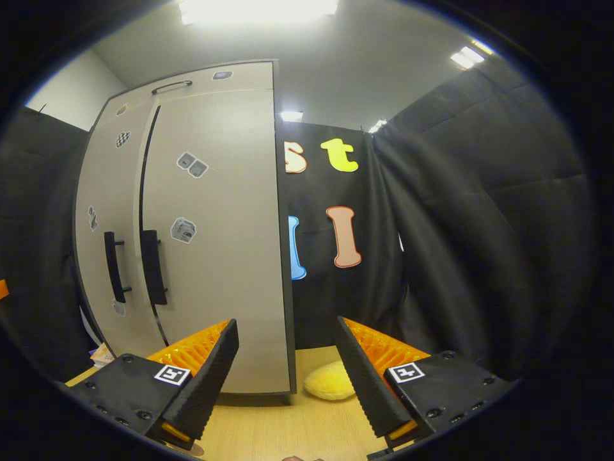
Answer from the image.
Where along the depth axis is the surface at (x=284, y=377), counting from the camera?
[A] 34 cm
[B] 23 cm

[A]

Where along the depth axis is the surface at (x=220, y=290), counting from the camera?
[A] 60 cm
[B] 31 cm

[B]

Where along the depth axis is the surface at (x=239, y=169), counting from the camera?
[A] 16 cm
[B] 31 cm

[B]

Where along the depth axis is the surface at (x=352, y=371), counting from the camera?
[A] 40 cm
[B] 9 cm
[C] 19 cm
[D] 4 cm

[B]

Where along the depth axis is the surface at (x=440, y=176), counting from the camera?
[A] 39 cm
[B] 134 cm
[C] 248 cm
[D] 72 cm

[D]

Where along the depth axis is the surface at (x=253, y=386), counting from the camera?
[A] 17 cm
[B] 9 cm
[C] 33 cm

[C]

